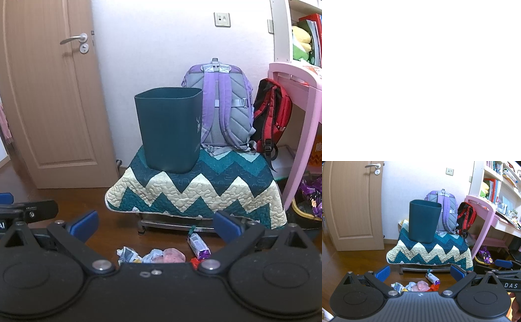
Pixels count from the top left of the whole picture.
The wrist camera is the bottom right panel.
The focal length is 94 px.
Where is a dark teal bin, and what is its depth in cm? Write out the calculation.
Location: (424, 221)
Edges: (408, 219), (437, 224)
Size in pixels = √((437 − 408)² + (224 − 219)²) = 29 px
Physical size ≈ 20.1 cm
Distance from the camera = focal length × physical size ÷ size in pixels = 94 × 20.1 ÷ 29 = 65.2 cm
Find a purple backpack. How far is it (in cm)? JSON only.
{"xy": [446, 210], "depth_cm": 82.9}
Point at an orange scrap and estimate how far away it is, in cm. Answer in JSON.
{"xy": [434, 287], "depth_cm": 74.3}
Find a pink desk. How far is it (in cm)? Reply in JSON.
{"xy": [487, 213], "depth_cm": 59.6}
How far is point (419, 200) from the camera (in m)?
0.719
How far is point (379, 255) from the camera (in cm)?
106.1
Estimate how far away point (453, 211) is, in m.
0.858
